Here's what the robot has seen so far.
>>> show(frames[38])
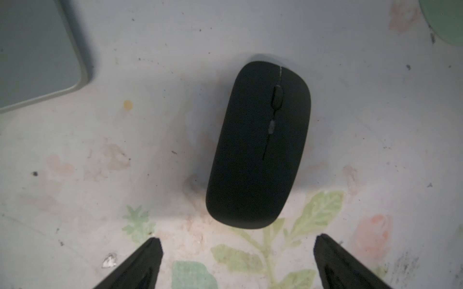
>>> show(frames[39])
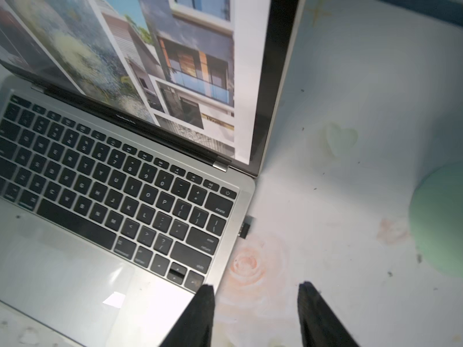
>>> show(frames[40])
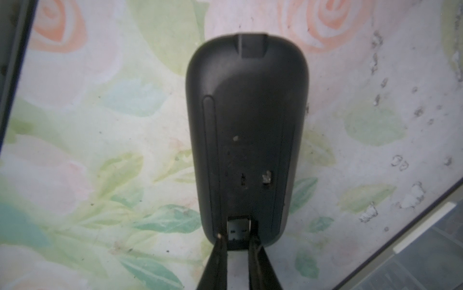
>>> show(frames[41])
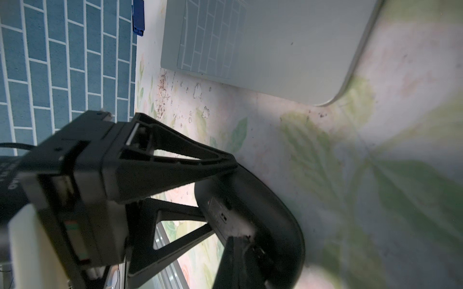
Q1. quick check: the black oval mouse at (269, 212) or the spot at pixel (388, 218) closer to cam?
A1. The spot at pixel (388, 218)

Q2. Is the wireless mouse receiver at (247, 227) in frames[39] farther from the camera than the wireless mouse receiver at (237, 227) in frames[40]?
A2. Yes

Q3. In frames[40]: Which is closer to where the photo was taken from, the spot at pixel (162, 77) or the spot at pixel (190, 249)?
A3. The spot at pixel (162, 77)

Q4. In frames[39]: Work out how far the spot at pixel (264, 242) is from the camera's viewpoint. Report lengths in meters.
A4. 0.197 m

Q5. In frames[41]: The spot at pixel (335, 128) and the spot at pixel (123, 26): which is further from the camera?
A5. The spot at pixel (123, 26)

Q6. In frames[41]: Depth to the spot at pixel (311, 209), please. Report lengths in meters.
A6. 0.096 m

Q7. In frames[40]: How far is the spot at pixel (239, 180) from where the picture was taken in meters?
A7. 0.079 m

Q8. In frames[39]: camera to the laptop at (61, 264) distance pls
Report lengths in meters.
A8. 0.222 m

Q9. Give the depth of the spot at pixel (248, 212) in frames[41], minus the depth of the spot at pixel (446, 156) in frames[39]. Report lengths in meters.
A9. -0.072 m

